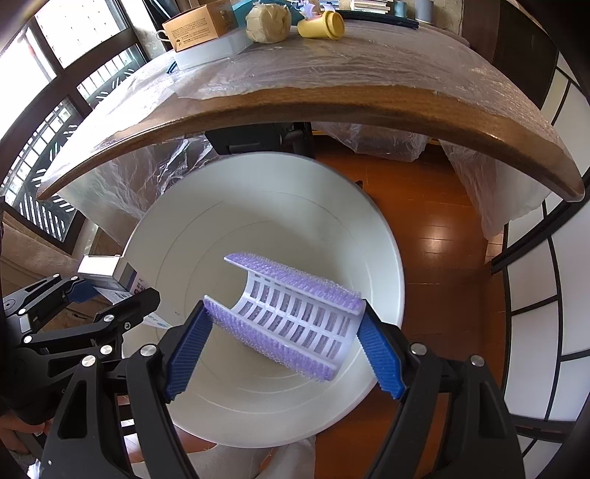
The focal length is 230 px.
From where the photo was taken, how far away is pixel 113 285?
12.8cm

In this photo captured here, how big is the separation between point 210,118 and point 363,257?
173 mm

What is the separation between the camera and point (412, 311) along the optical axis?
776mm

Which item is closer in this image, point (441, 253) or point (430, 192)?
point (441, 253)

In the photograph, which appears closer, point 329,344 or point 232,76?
point 329,344

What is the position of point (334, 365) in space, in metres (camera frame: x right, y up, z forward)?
(0.019, -0.045, 0.078)

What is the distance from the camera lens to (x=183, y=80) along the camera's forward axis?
0.152 meters

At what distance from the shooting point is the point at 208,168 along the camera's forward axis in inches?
9.11

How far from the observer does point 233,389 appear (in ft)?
0.725

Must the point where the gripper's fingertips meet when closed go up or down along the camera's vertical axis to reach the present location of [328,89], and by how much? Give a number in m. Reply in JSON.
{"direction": "up", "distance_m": 0.125}

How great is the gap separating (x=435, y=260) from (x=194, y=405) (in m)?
1.005

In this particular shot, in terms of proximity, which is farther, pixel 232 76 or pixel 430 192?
pixel 430 192

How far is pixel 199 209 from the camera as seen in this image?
0.263 m

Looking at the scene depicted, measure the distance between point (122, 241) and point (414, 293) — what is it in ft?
3.245

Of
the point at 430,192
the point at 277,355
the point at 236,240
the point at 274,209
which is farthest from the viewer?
the point at 430,192

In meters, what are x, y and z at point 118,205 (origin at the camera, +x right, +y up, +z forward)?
(-0.366, 0.095, 0.394)

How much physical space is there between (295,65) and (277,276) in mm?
146

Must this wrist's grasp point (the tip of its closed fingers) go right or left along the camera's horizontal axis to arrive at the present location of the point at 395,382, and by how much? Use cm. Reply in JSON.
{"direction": "right", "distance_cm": 3.7}

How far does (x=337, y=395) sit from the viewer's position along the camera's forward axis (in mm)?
151

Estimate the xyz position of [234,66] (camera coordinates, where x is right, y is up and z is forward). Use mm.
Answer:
(-42, 152, 142)

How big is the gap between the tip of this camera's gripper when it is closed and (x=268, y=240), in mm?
203

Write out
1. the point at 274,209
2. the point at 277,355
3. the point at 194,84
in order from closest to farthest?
1. the point at 277,355
2. the point at 194,84
3. the point at 274,209

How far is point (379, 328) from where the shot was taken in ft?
0.276

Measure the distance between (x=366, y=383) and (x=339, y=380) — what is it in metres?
0.052

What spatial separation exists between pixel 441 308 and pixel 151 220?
0.997 metres

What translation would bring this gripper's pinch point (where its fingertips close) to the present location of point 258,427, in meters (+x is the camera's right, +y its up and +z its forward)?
(-0.023, -0.113, 0.016)

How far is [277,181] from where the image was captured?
23.7cm
